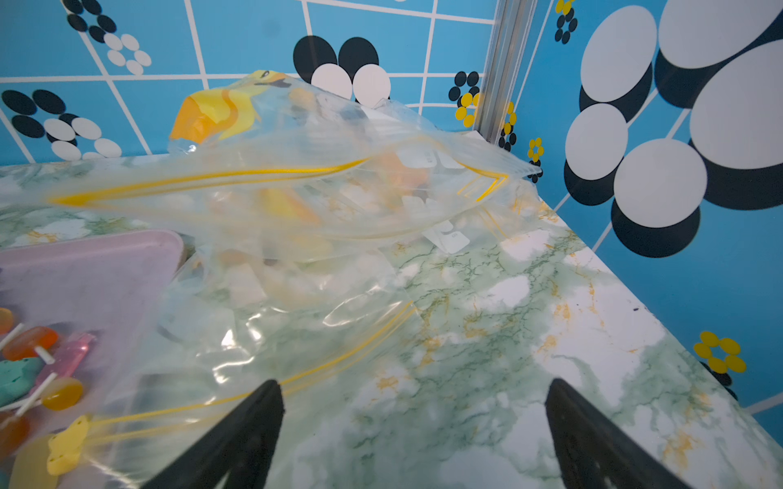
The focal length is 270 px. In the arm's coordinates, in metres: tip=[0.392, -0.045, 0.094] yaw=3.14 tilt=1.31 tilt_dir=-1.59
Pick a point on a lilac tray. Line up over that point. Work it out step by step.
Lilac tray: at (88, 284)
Where the gripper would land: (397, 456)
Offset right in the image ≈ -0.232 m
Offset up in the image ≈ 0.091 m
Image right, in the arm's axes = (cos(yaw), sin(yaw)) = (cos(3.14), sin(3.14)) = (-1.000, 0.002)
Image up, in the arm's axes = (-sin(yaw), cos(yaw)) = (-0.002, -1.000)
Move = offset right * image right + offset up * image up = -0.232 * (-1.000, 0.002) + 0.091 * (-0.002, -1.000) = (0.232, -0.091) m
Target = tip + move = (0.392, -0.045) + (0.232, -0.091) = (0.624, -0.136) m
Distance to move = sqrt(0.232^2 + (-0.091)^2) = 0.249 m
Lined up before the move (within 0.02 m)? 0.249 >= 0.02, so no
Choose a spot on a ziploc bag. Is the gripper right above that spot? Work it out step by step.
Ziploc bag: at (254, 320)
Where the gripper would land: (397, 456)
Offset right in the image ≈ -0.105 m
Offset up in the image ≈ 0.071 m
Image right, in the arm's axes = (cos(yaw), sin(yaw)) = (cos(3.14), sin(3.14)) = (-1.000, 0.002)
Image up, in the arm's axes = (-sin(yaw), cos(yaw)) = (-0.002, -1.000)
Move = offset right * image right + offset up * image up = -0.105 * (-1.000, 0.002) + 0.071 * (-0.002, -1.000) = (0.105, -0.071) m
Target = tip + move = (0.392, -0.045) + (0.105, -0.071) = (0.497, -0.116) m
Distance to move = sqrt(0.105^2 + (-0.071)^2) = 0.127 m
Lined up (within 0.02 m)? 0.127 >= 0.02, so no
